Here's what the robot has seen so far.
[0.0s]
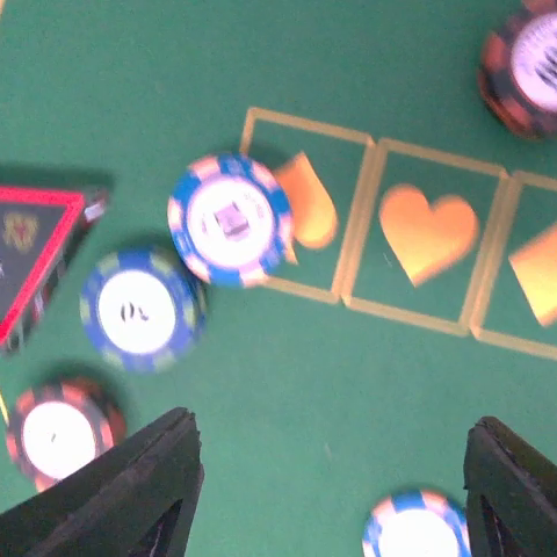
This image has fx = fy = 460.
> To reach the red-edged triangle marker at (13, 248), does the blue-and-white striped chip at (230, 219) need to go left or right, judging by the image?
Left
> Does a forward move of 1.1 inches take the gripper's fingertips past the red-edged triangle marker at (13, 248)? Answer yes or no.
No
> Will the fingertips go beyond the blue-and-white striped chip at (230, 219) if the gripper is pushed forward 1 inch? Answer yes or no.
No
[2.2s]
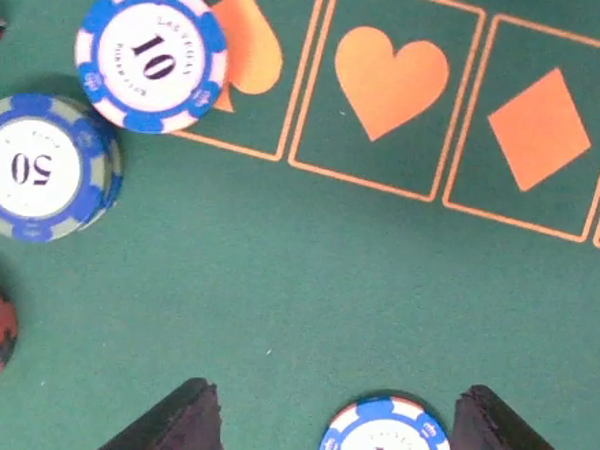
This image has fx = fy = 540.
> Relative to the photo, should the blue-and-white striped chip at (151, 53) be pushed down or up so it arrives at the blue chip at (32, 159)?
Down
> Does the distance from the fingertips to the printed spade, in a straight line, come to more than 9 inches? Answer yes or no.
No
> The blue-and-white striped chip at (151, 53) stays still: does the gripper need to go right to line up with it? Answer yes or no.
No
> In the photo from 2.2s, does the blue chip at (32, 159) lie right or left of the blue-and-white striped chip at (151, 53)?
Left
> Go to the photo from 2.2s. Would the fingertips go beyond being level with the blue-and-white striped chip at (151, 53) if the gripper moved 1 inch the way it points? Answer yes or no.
No
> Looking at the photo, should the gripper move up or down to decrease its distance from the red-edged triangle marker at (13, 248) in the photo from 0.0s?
Up
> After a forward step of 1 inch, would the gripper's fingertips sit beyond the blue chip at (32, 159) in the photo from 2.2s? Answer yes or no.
No
